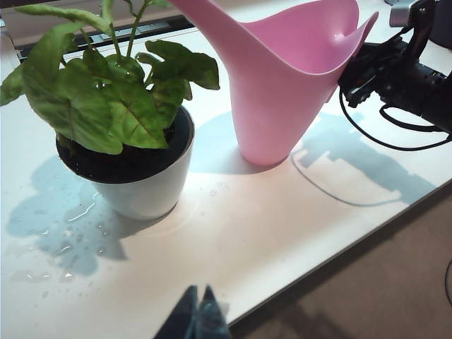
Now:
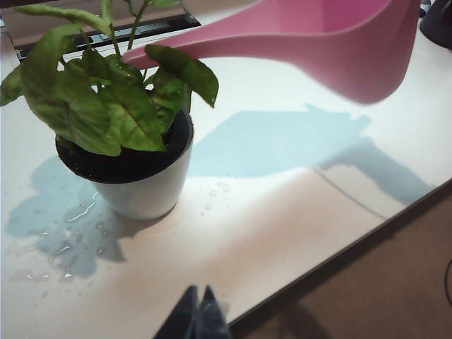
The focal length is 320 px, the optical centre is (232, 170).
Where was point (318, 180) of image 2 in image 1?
[318, 180]
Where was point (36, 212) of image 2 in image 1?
[36, 212]
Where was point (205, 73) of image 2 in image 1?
moved
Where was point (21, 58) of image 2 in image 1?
[21, 59]
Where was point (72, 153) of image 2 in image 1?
[72, 153]
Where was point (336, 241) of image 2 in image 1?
[336, 241]
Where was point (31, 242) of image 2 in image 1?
[31, 242]
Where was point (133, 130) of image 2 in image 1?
[135, 127]
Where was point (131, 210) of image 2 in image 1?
[132, 210]
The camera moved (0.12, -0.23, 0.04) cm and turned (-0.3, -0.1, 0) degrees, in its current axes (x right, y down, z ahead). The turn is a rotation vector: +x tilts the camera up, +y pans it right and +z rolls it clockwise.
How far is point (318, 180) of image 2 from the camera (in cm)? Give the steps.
Match in image 1: (318, 180)
Lens distortion: small
Corrected for the turn = (318, 180) rotated by (0.3, 0.1, 0) degrees = (319, 178)
Shift in y = 178 - 180 = -2 px, too small to triangulate
Depth ≈ 48.9 cm
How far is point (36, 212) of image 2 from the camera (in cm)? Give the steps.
Match in image 1: (36, 212)
Lens distortion: small
Corrected for the turn = (36, 212) rotated by (0.3, 0.1, 0) degrees = (37, 210)
Shift in y = 210 - 212 = -2 px, too small to triangulate
Depth ≈ 41.0 cm
